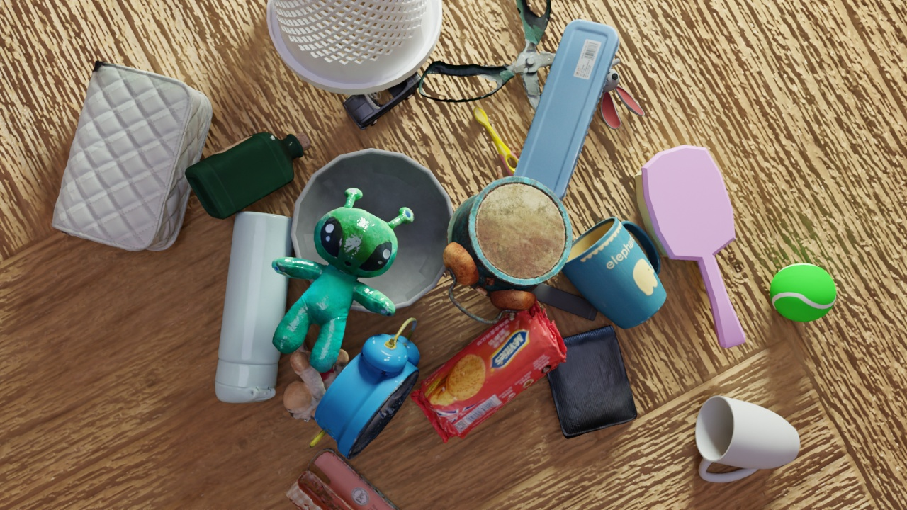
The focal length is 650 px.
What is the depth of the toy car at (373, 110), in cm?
73.4
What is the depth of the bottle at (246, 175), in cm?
70.6
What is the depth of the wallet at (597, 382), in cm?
73.4
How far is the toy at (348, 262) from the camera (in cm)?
66.7
